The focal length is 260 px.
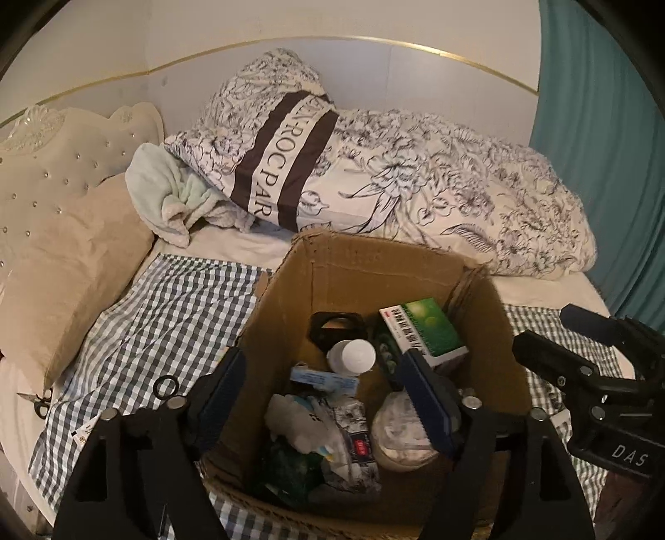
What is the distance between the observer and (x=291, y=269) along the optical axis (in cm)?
25.9

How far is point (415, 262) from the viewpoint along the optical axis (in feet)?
0.93

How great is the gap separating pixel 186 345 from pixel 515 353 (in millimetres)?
371

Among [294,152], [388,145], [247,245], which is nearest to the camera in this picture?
[294,152]

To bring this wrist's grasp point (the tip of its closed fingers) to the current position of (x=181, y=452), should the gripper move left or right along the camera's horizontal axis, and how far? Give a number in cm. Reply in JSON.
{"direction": "left", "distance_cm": 3.7}

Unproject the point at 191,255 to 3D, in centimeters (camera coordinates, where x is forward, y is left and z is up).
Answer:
(49.9, 28.2, 6.4)

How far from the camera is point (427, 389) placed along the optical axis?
84 millimetres

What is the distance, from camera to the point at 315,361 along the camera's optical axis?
1.061 feet

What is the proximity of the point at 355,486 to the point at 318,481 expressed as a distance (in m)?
0.04

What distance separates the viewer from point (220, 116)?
1.844ft

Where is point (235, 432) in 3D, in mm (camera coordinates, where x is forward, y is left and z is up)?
(165, 66, -113)

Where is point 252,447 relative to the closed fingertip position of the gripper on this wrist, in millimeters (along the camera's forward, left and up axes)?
(63, 64, -113)

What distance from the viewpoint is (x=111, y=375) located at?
0.838 feet

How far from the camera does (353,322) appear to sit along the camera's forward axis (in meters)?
0.33

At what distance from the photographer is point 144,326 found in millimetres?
337

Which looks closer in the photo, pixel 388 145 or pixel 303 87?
pixel 388 145

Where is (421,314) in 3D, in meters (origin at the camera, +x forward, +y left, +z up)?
(0.285, -0.116, -0.034)

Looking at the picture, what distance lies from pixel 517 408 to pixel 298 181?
17.09 inches

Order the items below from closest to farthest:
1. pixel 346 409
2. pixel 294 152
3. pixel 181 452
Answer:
pixel 181 452
pixel 346 409
pixel 294 152

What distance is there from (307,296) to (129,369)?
282 millimetres

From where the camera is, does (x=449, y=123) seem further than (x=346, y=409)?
Yes

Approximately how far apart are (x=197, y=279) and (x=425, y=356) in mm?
380

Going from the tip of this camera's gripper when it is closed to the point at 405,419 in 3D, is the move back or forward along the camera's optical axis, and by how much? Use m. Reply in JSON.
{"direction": "forward", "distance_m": 0.076}

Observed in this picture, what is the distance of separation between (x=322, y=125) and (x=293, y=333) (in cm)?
38.2

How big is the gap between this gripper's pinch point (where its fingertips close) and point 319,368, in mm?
197

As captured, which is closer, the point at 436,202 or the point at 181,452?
the point at 181,452

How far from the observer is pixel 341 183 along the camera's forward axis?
0.41 meters
